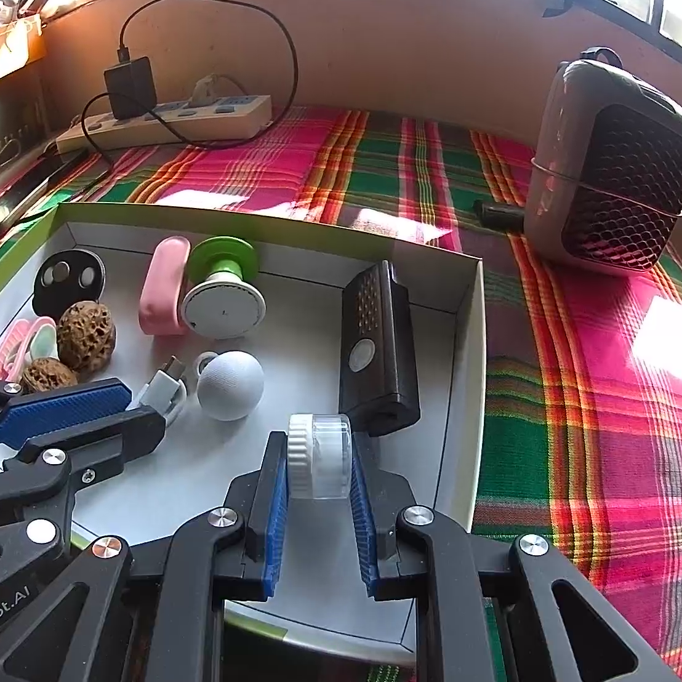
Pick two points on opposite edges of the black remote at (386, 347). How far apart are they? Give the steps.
True size ≈ 2.6 cm
Edge pixels: (341, 351), (413, 345)
Apparent size = √((413 - 341)² + (351 - 345)²) = 72 px
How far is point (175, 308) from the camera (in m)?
0.149
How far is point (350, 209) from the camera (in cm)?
22.2
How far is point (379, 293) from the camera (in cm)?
14.0
